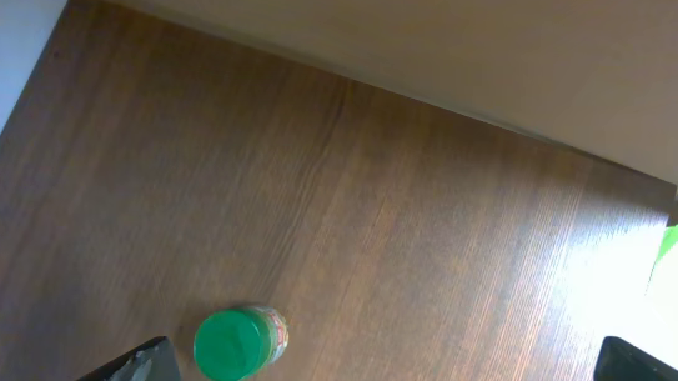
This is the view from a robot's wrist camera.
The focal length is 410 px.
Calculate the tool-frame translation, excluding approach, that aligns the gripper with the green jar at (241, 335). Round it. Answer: Left: 14 centimeters and down: 19 centimeters
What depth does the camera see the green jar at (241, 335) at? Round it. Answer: 37 centimeters
